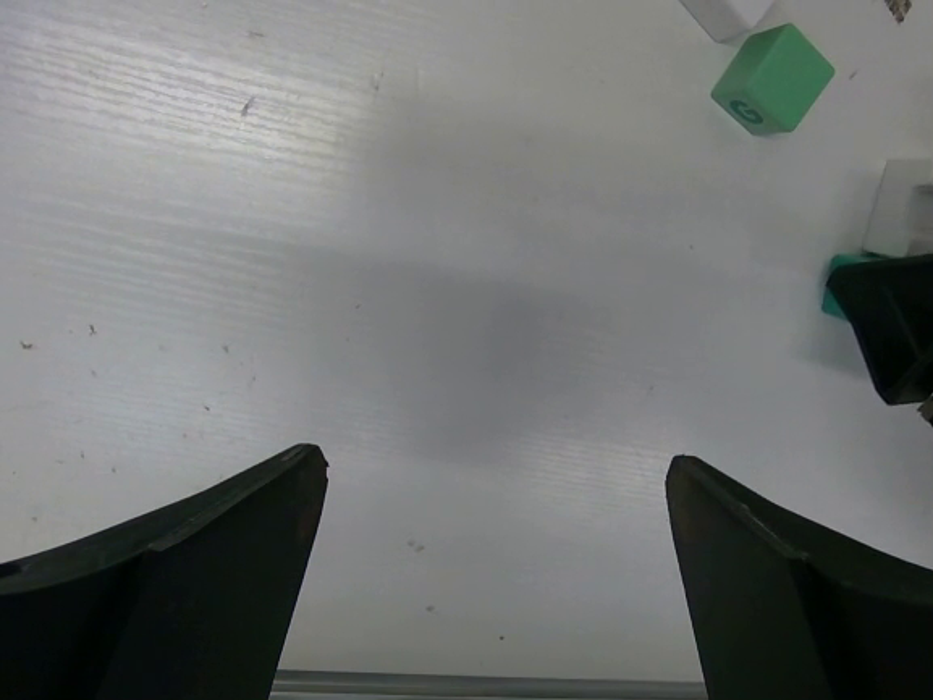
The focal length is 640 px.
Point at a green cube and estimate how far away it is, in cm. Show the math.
Pixel: (773, 76)
Edges: (738, 53), (810, 108)
Span in the image = √((810 - 738)² + (108 - 53)²) = 91 px
Actual span ≈ 3.8 cm
Distance = focal length · actual span / span in the image = 640 · 3.8 / 91 = 26.7 cm
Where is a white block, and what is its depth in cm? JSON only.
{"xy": [922, 201], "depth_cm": 31.2}
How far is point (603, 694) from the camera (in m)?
0.386
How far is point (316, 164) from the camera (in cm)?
25.3
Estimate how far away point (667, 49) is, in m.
0.265
